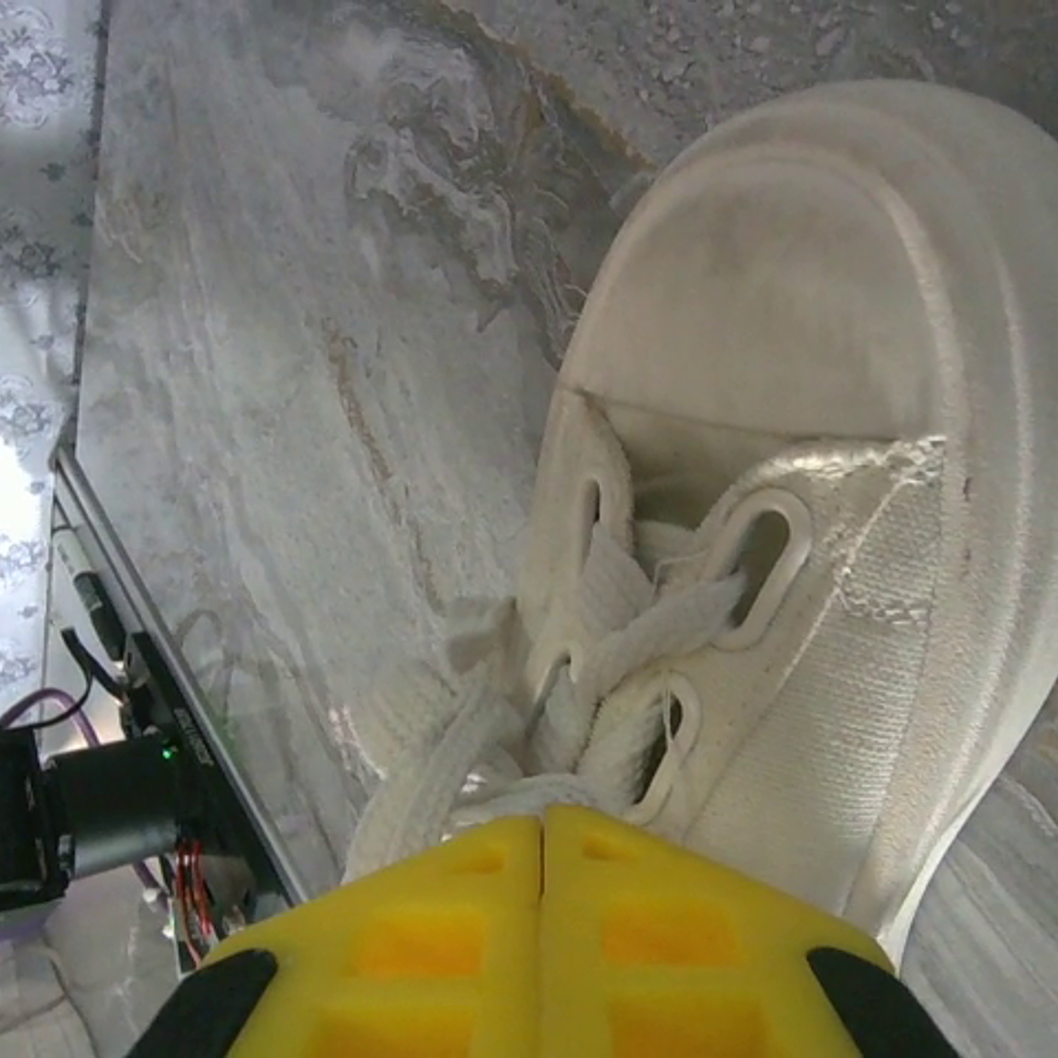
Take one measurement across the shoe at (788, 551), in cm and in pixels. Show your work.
True span ~ 9.3 cm
Opposite edges: (549, 419), (1045, 693)
Apparent span = sqrt((1045 - 549)**2 + (693 - 419)**2) = 567 px
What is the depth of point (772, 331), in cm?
11.7
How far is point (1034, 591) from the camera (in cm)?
10.9
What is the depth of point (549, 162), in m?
0.222
